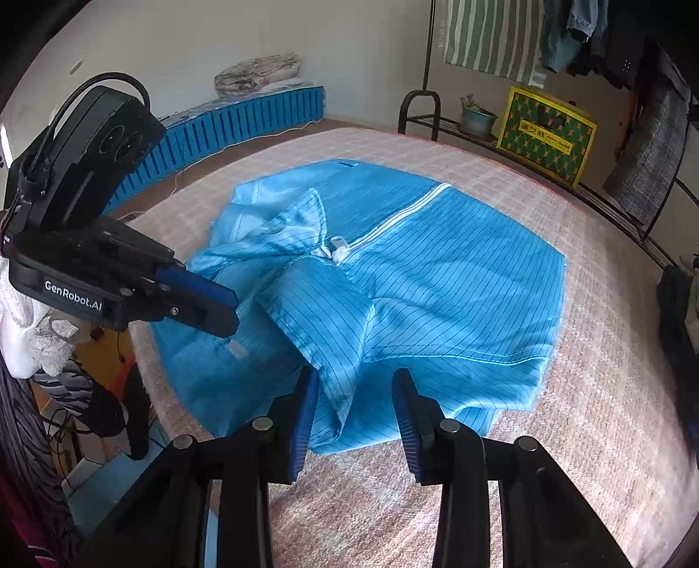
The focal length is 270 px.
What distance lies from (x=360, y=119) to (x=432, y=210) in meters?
1.907

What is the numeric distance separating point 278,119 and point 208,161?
64.8 cm

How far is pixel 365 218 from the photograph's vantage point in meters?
0.232

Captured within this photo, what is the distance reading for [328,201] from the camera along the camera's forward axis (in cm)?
26.0

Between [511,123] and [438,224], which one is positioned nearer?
[438,224]

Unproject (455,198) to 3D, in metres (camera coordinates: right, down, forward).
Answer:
(0.109, -0.110, 0.254)

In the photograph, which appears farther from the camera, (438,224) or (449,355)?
(438,224)

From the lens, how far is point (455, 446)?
0.064 m

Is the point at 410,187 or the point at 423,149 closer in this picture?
the point at 410,187

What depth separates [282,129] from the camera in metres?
1.631

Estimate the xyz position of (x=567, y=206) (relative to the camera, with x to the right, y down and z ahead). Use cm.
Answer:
(40.3, -18.0, 35.4)

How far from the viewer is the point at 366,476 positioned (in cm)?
13.9

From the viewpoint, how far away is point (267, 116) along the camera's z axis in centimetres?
150.7

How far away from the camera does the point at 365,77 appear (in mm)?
1376

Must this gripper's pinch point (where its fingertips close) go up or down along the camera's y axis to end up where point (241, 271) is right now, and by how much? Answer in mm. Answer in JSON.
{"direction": "up", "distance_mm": 60}

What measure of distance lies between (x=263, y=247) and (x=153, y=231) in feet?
0.937

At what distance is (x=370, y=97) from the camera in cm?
147.4

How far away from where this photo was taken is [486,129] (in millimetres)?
810

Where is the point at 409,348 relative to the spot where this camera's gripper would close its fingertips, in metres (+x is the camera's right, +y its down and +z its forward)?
(0.035, -0.008, 0.035)

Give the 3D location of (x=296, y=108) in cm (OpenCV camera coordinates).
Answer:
(-41.3, -147.1, 161.1)

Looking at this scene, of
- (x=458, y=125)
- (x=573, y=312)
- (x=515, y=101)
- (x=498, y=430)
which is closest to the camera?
(x=498, y=430)

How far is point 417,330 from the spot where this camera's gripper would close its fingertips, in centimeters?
6.2

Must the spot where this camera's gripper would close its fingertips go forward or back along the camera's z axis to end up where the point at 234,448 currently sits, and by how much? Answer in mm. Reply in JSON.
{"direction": "back", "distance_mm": 65}

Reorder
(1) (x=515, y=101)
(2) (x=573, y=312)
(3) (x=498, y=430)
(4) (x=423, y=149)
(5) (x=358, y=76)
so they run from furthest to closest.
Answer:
(5) (x=358, y=76) > (1) (x=515, y=101) > (4) (x=423, y=149) > (2) (x=573, y=312) > (3) (x=498, y=430)

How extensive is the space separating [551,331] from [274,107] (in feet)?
6.784
